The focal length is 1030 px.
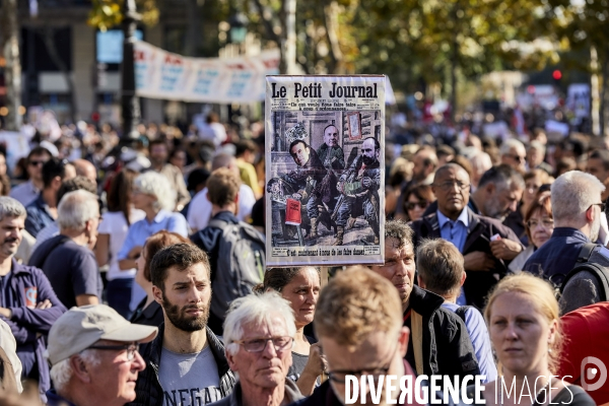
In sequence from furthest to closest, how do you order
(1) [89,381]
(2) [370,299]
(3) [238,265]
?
(3) [238,265], (1) [89,381], (2) [370,299]

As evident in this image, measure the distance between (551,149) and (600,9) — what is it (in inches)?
204

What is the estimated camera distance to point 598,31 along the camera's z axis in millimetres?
24812

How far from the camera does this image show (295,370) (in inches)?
207

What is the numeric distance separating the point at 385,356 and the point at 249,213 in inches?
269

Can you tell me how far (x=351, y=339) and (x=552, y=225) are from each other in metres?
4.48

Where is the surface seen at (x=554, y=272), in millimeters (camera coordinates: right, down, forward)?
(1473, 409, 6086)

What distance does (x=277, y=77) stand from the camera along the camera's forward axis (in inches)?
207

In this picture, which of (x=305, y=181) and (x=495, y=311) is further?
(x=305, y=181)

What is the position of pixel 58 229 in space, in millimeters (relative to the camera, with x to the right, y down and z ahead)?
(-1990, 217, 8359)

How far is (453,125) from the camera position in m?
33.8

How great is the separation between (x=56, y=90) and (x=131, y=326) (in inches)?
2383

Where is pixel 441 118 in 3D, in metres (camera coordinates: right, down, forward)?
(7.07, -4.39, 53.53)

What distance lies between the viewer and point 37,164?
11336mm

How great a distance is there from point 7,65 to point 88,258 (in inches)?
681

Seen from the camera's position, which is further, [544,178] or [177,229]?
[544,178]

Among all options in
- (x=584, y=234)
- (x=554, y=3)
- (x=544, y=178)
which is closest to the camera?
(x=584, y=234)

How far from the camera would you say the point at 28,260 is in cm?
778

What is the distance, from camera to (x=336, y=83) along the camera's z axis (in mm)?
5324

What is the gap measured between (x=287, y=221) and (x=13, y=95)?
19.9m

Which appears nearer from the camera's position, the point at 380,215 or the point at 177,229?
the point at 380,215

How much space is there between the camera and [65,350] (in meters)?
4.11

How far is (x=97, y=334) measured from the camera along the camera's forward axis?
13.5 feet
